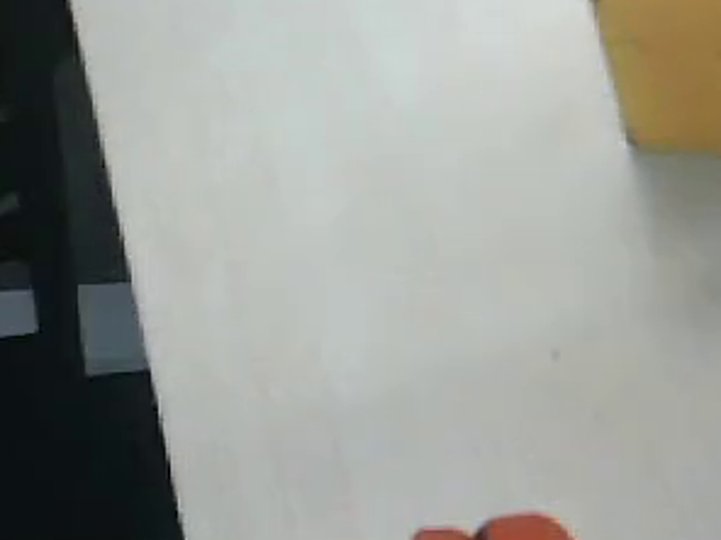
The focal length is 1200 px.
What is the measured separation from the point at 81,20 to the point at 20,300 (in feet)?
0.25

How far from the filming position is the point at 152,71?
318 millimetres

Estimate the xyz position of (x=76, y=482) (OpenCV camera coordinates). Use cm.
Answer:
(-7.1, 5.4, 31.0)

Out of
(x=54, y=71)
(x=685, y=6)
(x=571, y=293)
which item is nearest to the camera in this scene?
(x=685, y=6)

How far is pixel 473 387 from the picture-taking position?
0.27 meters

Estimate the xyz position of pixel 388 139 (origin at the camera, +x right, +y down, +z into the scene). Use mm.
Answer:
(7, -31, 289)

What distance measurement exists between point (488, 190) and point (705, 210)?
50mm

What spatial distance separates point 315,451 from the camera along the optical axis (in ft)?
0.92

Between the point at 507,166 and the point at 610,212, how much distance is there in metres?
0.03

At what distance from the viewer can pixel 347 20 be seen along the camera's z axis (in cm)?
30.0

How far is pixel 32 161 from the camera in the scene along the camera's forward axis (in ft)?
1.09

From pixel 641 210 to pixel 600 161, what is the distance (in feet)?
0.05

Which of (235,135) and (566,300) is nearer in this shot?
(566,300)

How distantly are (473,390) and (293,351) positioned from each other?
1.80 inches

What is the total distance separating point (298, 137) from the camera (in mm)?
298

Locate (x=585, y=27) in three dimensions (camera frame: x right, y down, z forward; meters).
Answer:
(0.052, -0.056, 0.277)

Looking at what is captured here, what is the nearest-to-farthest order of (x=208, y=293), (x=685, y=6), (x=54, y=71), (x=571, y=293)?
(x=685, y=6)
(x=571, y=293)
(x=208, y=293)
(x=54, y=71)

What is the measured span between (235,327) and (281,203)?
32mm

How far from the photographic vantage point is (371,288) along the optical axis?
283mm

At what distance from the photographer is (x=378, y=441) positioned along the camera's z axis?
0.27 meters

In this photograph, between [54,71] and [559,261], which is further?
[54,71]

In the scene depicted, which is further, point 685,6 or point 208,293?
point 208,293

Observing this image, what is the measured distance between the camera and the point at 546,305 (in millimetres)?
266
